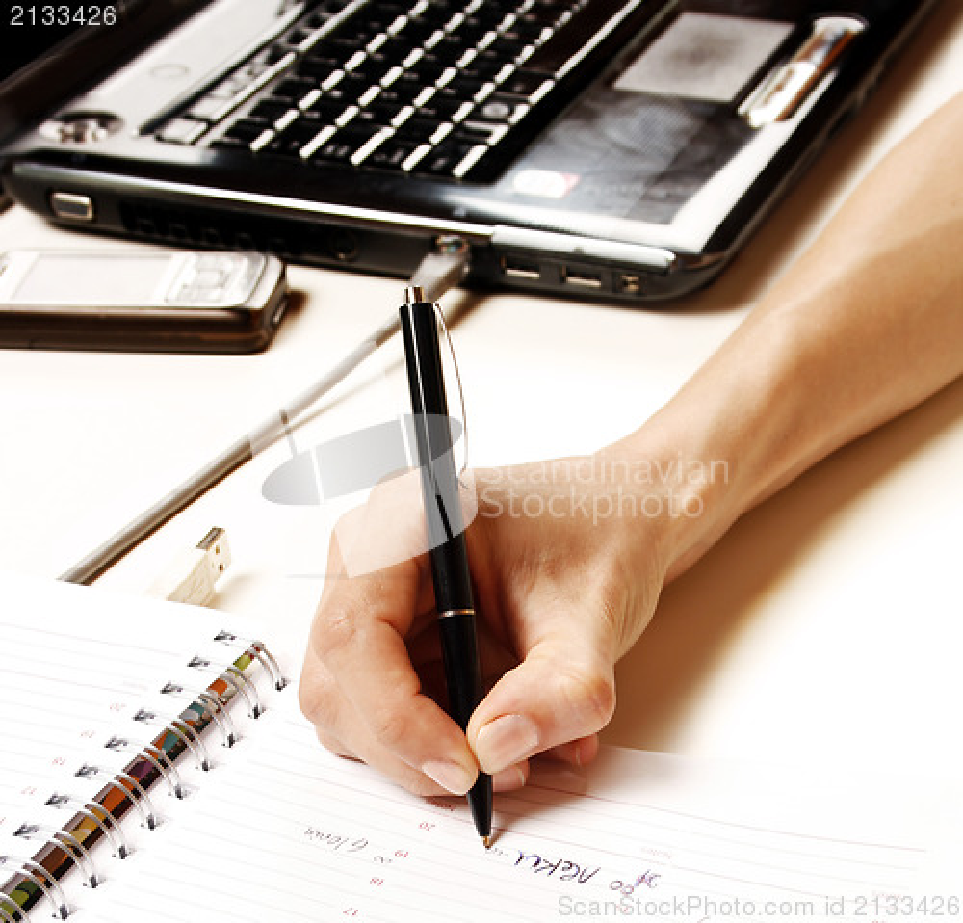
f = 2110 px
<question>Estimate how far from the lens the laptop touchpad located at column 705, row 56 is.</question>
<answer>28 in</answer>
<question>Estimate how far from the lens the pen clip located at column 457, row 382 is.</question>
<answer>19 in</answer>
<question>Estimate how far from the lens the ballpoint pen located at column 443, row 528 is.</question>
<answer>19 in</answer>
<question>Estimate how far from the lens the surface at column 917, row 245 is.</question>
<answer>23 in</answer>
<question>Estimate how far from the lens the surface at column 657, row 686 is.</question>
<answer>20 in</answer>
